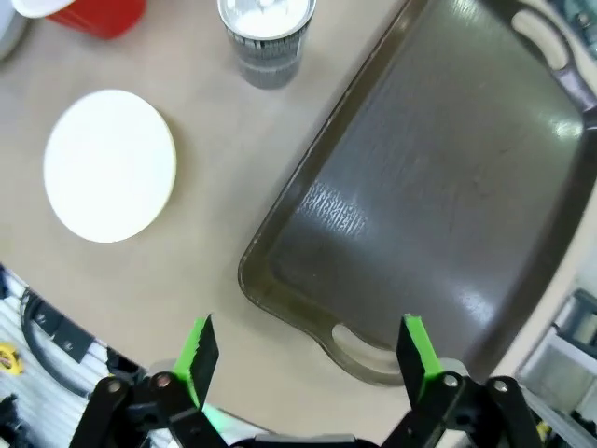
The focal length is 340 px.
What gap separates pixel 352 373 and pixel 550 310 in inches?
10.45

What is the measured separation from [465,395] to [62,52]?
1.276ft

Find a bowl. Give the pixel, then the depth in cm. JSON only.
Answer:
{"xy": [108, 165], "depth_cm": 21.7}

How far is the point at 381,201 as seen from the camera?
0.926ft

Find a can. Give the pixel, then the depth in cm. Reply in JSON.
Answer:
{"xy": [267, 32], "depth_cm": 15.0}

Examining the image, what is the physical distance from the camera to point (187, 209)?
0.273 metres

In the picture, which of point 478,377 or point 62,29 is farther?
point 478,377

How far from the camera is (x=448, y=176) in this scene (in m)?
0.283

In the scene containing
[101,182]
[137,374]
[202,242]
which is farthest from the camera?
[137,374]

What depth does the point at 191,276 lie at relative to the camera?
284 millimetres

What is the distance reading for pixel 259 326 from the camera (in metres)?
0.297

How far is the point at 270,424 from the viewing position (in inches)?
12.55

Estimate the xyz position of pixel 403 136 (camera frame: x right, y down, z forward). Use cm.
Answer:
(8.6, -8.1, 27.4)

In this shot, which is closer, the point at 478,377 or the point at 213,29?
the point at 213,29

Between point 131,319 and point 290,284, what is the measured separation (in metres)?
0.156

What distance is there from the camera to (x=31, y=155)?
0.818ft

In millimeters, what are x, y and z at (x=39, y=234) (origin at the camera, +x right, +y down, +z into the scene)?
(-260, 3, 263)

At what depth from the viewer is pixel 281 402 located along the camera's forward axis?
1.031 ft

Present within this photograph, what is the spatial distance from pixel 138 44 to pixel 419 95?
0.254 meters
